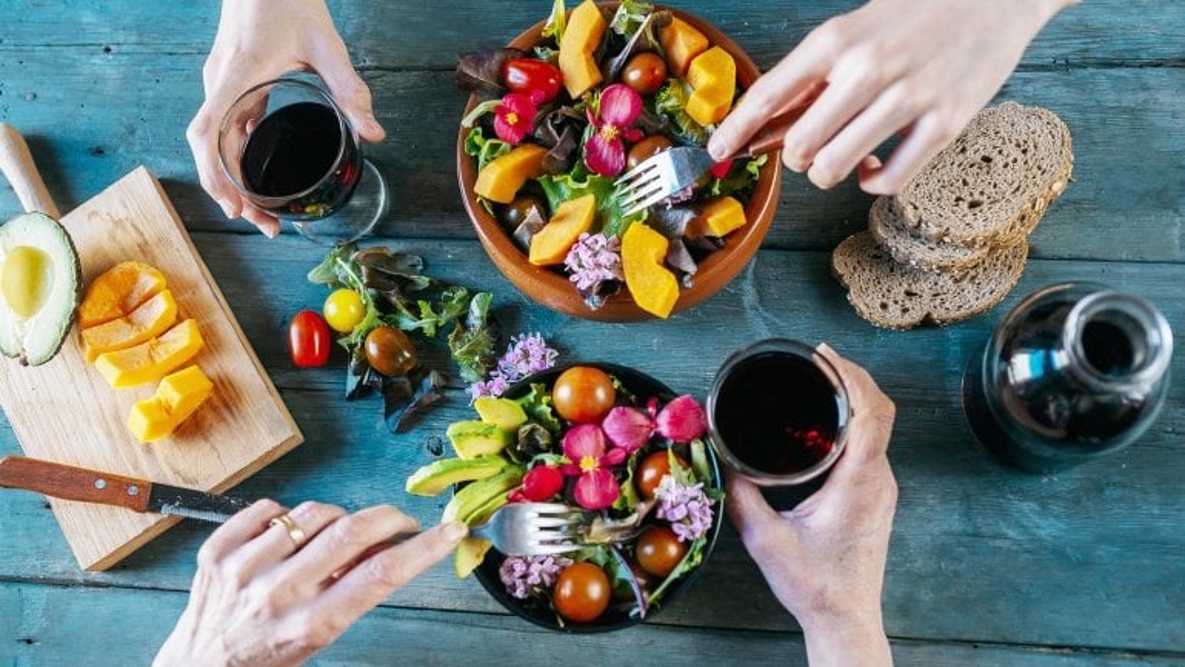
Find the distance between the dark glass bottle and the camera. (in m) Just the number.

0.730

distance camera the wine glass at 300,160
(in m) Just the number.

0.843

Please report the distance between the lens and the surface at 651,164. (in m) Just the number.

0.774

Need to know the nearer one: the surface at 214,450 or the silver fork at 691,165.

silver fork at 691,165

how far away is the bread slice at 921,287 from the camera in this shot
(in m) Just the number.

0.852

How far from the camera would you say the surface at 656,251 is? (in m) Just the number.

0.773

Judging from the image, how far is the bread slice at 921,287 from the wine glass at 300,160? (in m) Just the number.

0.405

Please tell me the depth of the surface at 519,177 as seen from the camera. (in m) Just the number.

0.808

